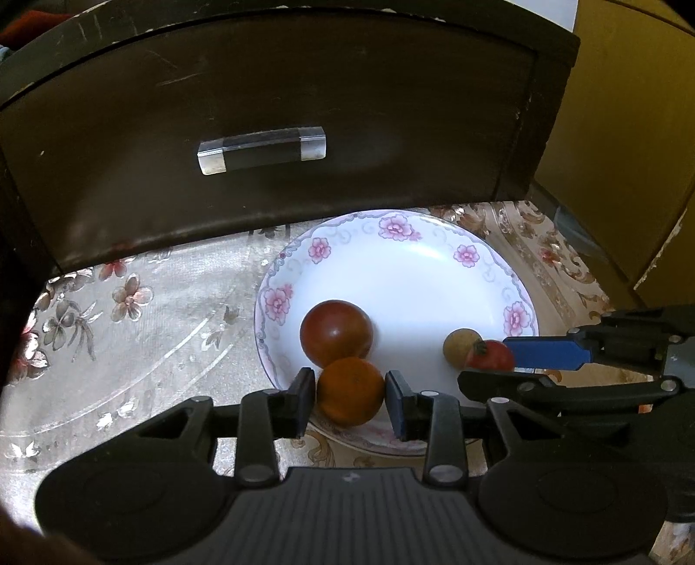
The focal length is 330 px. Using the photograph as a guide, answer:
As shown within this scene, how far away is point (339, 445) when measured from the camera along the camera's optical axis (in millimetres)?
174

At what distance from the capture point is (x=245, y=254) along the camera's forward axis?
246 mm

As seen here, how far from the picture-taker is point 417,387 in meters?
0.189

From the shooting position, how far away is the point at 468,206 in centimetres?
28.9

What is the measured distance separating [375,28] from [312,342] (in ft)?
0.667

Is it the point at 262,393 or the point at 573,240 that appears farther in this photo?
the point at 573,240

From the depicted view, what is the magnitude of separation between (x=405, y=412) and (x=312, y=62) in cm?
20.7

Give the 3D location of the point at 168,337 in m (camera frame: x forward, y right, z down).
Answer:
(0.203, -0.128, 0.026)

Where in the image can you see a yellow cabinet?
[630, 152]

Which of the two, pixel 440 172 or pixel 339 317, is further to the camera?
pixel 440 172

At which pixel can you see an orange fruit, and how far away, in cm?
(351,390), 13.3 cm

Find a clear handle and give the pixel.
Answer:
(261, 150)

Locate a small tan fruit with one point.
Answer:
(461,346)

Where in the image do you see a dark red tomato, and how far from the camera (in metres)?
(337, 333), 0.170 metres

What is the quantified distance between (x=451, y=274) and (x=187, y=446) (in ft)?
0.699

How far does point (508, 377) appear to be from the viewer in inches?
5.10

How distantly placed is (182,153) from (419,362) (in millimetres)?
218

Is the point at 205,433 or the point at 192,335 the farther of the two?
the point at 192,335

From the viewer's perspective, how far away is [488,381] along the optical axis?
141 millimetres

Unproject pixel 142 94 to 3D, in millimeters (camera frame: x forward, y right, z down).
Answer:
(147, -136, -135)

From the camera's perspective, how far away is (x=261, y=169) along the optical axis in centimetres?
22.2

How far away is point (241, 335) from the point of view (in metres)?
0.211
